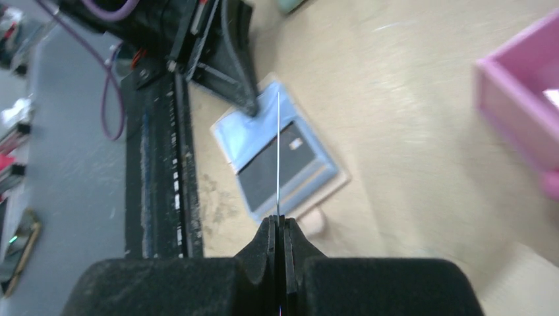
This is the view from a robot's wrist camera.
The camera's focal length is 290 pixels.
1. At what distance from the camera does the spot at pixel (8, 193) appear, in m? Format: JSON
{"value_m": 0.699}
2. Do you think the spot at pixel (79, 52) or the spot at pixel (209, 224) is closer to the camera? Format: JSON
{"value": "spot at pixel (209, 224)"}
3. distance from camera to the spot at pixel (43, 77), in m? Format: JSON
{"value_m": 0.739}
4. Which is farther out, the spot at pixel (161, 56) or the spot at pixel (223, 23)? Format: JSON
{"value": "spot at pixel (161, 56)"}
5. is the spot at pixel (218, 171) closer than 0.21 m to the camera
Format: JSON
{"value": false}
